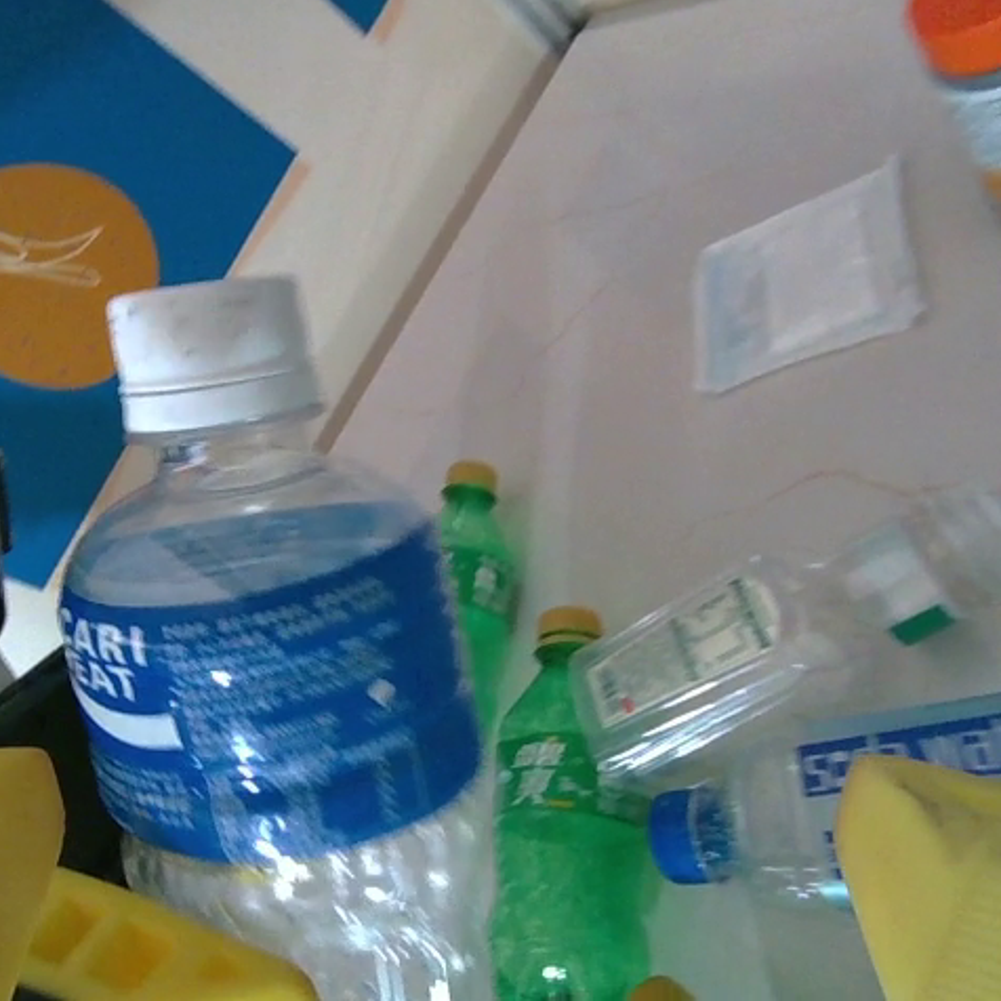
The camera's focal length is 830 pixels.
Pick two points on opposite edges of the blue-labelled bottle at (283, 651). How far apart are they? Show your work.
Actual span ≈ 6.0 cm
Edges: (75, 693), (453, 618)
Apparent span = √((453 - 75)² + (693 - 618)²) = 385 px
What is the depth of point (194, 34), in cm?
59.7
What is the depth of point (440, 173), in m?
0.728
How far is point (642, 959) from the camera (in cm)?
30.1
